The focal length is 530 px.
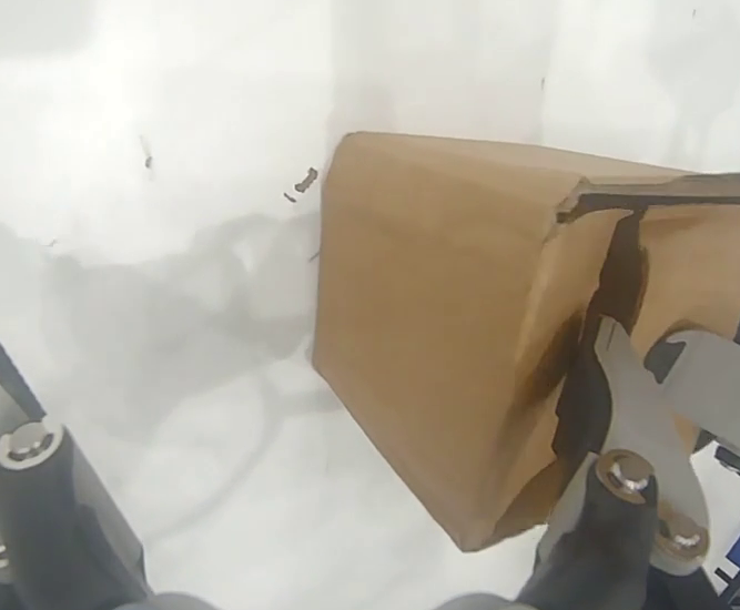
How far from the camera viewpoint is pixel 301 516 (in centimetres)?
20.5

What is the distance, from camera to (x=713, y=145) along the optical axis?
238mm

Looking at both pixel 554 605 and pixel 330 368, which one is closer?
pixel 554 605

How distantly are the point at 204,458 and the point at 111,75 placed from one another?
11.8 centimetres

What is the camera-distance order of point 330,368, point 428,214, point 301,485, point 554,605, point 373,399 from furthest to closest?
point 301,485, point 330,368, point 373,399, point 428,214, point 554,605

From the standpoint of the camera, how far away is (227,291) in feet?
0.505

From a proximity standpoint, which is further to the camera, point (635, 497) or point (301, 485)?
point (301, 485)

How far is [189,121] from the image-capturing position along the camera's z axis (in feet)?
0.429

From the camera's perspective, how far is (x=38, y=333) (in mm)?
132

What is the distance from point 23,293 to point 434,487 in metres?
0.113

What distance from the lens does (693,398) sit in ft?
0.450

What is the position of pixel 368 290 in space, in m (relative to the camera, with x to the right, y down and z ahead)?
(0.000, -0.004, 0.142)

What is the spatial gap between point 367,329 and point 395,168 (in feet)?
0.144

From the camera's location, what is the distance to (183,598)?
0.063 meters

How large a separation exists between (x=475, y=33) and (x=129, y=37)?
9.9cm

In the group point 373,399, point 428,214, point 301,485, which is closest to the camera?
point 428,214

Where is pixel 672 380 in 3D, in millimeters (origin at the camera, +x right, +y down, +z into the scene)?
(79, 20, 141)

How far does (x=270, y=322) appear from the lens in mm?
165

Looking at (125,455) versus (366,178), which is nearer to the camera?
(366,178)

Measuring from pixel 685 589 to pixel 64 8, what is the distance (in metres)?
0.159

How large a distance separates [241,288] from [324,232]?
0.030 meters

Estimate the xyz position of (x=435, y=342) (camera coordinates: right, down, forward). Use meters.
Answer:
(0.015, 0.008, 0.121)

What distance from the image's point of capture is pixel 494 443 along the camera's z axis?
11.3cm
